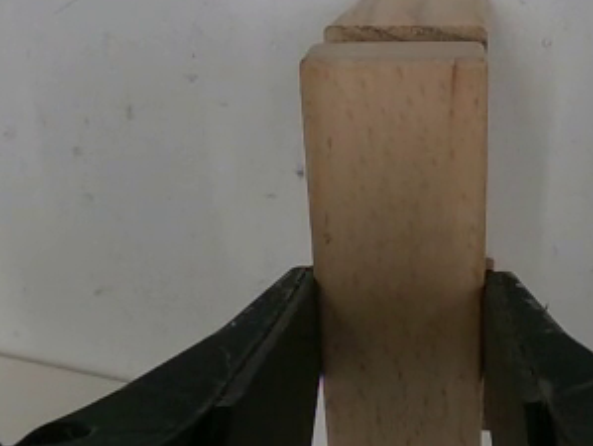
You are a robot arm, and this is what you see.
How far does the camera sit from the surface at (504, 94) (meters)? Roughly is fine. 0.19
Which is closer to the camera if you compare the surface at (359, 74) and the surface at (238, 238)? surface at (359, 74)
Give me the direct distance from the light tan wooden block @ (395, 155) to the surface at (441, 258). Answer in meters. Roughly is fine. 0.02
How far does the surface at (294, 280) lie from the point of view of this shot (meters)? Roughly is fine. 0.14
